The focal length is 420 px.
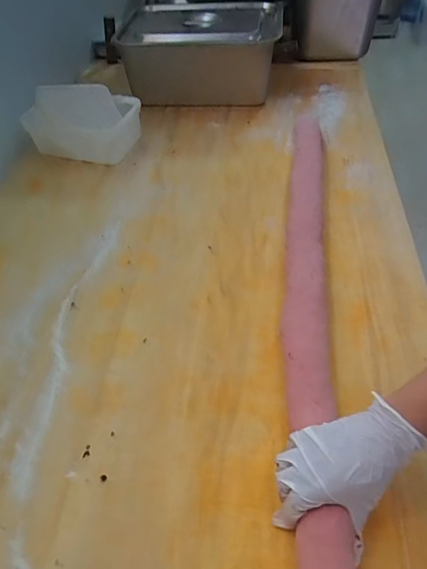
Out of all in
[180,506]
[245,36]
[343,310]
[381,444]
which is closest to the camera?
[381,444]

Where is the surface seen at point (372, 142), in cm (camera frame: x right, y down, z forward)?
(36.2, -32.4, 95.5)

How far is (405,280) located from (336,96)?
0.622 m

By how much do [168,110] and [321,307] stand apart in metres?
0.735

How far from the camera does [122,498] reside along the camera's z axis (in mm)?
453

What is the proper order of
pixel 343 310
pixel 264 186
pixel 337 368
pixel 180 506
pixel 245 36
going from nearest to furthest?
pixel 180 506, pixel 337 368, pixel 343 310, pixel 264 186, pixel 245 36

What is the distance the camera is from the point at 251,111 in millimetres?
1046

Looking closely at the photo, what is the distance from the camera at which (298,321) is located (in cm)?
56.2

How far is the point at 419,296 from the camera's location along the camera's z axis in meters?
0.625

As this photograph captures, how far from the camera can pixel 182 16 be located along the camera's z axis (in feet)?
3.489

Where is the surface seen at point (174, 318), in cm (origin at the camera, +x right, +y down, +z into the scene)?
(-5.7, 5.0, 61.8)

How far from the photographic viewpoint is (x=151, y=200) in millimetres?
835

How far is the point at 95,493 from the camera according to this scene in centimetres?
45.8

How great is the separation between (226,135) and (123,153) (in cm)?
23.3

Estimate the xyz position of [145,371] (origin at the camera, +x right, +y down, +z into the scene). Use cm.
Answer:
(-9.0, 11.6, 56.0)

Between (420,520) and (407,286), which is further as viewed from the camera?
(407,286)

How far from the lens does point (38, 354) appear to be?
0.591 m

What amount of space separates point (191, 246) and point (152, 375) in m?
0.254

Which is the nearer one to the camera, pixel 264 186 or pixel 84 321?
pixel 84 321

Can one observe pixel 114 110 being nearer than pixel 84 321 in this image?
No

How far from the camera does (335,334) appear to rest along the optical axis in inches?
22.68

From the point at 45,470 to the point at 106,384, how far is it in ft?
0.392

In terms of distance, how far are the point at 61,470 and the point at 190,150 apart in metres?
0.670
